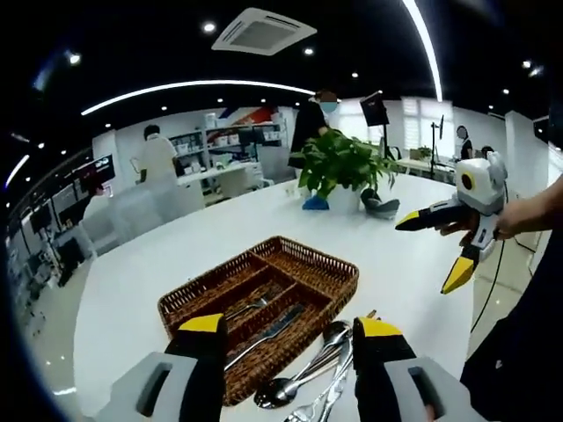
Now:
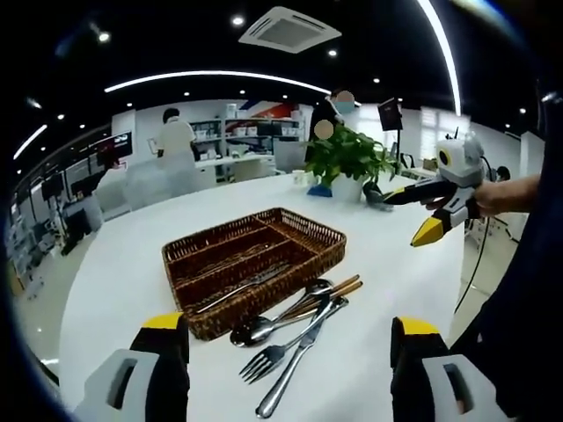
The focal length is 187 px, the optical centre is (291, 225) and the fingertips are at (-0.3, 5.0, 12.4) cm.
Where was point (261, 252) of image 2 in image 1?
[269, 303]
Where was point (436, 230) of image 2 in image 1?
[467, 272]
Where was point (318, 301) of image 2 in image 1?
[339, 349]
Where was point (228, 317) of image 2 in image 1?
[249, 385]
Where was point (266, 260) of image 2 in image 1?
[276, 309]
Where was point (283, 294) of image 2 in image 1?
[301, 347]
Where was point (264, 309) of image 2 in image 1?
[283, 366]
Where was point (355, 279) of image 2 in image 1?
[372, 315]
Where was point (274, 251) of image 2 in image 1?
[282, 298]
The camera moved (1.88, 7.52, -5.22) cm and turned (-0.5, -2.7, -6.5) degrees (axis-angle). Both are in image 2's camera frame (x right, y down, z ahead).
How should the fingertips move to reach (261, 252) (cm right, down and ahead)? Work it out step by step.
Same point in image 1: (269, 303)
Lens distortion: too large to triangulate
Depth by eye ≈ 35.5 cm
Right of the camera = (x - centre x) × depth / focal length = (261 - 291) × 35.5 / 187 = -5.7 cm
Down from the camera = (y - centre y) × depth / focal length = (252 - 225) × 35.5 / 187 = 5.1 cm
From the fingertips = (right, down, depth) - fingertips = (-5.7, 5.1, 35.5) - (-0.3, 5.0, 12.4) = (-5.4, 0.1, 23.1) cm
Between the fingers? no
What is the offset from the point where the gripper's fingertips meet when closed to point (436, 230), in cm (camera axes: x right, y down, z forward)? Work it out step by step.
Same point in image 1: (467, 272)
Lens distortion: too large to triangulate
Depth by eye ≈ 17.0 cm
Right of the camera ≈ 17.1 cm
Down from the camera ≈ 0.6 cm
From the fingertips = (right, down, depth) - fingertips = (17.1, 0.6, 17.0) - (-0.3, 5.0, 12.4) = (17.4, -4.4, 4.6) cm
Between the fingers? no
